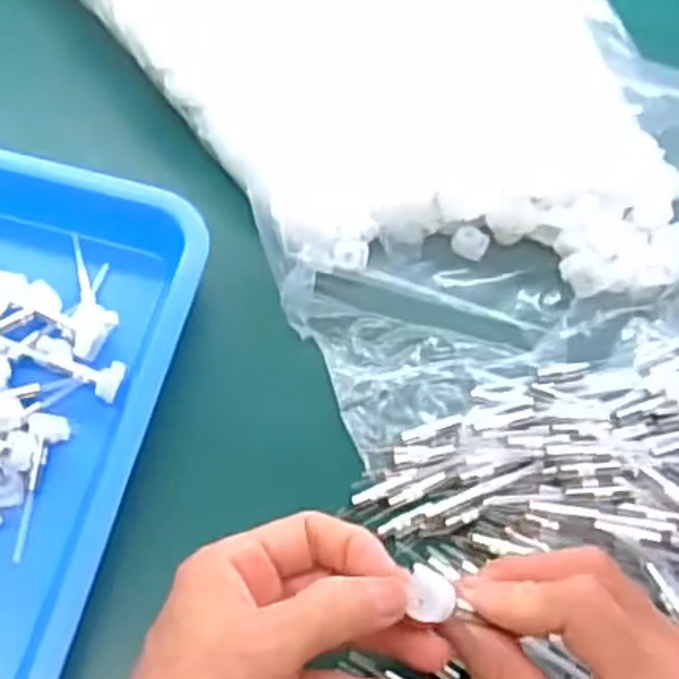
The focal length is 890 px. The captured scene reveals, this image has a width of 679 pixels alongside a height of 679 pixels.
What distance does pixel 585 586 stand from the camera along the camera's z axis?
11.02 inches

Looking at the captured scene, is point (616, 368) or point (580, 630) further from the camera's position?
point (616, 368)

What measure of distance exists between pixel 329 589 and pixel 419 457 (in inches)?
6.03

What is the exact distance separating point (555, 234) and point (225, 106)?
0.190m

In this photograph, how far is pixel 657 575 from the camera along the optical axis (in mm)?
393

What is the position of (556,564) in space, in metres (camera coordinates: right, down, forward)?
(0.071, 0.075, 0.299)

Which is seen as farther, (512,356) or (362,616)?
(512,356)

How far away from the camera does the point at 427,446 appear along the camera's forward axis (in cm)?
42.0

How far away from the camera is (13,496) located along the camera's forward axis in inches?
14.77

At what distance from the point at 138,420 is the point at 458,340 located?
17.0 cm

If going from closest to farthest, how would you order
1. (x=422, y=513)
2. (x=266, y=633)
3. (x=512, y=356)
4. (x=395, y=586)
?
(x=266, y=633) → (x=395, y=586) → (x=422, y=513) → (x=512, y=356)

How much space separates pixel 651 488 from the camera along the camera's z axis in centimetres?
41.3

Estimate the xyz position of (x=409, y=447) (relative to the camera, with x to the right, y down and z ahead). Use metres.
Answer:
(0.032, 0.051, 0.418)

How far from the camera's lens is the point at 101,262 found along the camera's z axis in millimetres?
460

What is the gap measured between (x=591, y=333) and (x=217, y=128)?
0.225 meters

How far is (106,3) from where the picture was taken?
1.658 ft

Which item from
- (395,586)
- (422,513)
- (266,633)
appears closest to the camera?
(266,633)

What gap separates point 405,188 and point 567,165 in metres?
0.094

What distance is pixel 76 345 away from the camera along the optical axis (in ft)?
1.343

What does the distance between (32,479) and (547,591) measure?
225 mm

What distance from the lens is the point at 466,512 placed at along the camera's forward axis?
40.4 cm

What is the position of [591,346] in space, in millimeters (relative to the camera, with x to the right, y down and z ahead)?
(125, 5, 469)

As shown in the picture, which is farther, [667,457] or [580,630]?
[667,457]
